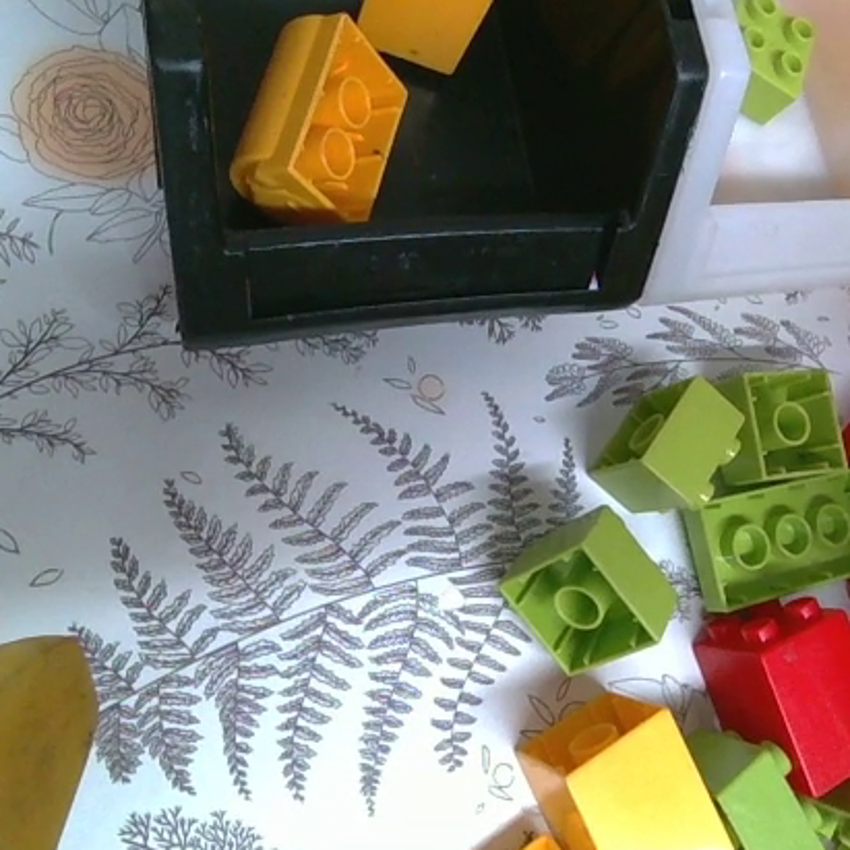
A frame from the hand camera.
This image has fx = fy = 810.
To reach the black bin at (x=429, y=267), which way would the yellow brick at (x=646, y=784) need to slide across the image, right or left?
Left
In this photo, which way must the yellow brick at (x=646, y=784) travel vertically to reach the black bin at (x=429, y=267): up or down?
Up
